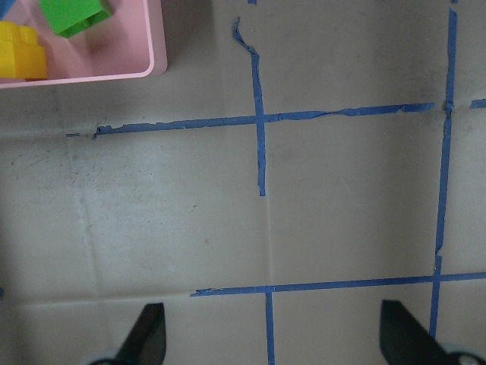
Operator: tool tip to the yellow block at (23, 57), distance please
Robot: ~39.4 centimetres
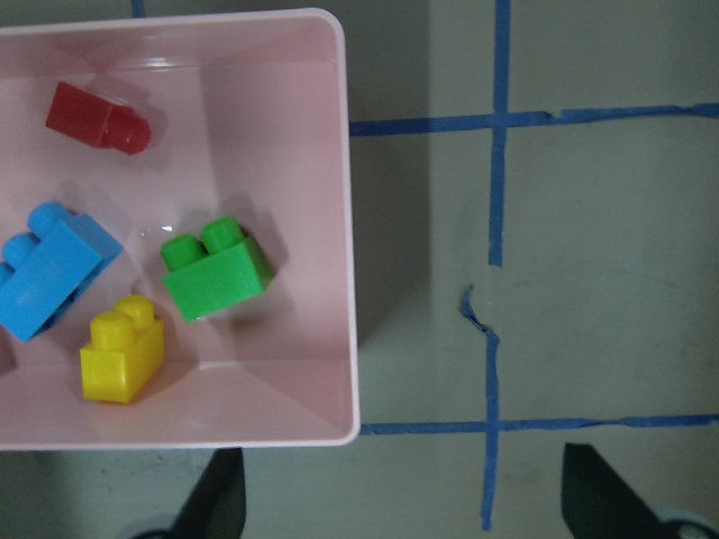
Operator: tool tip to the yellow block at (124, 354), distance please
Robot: ~26.2 centimetres
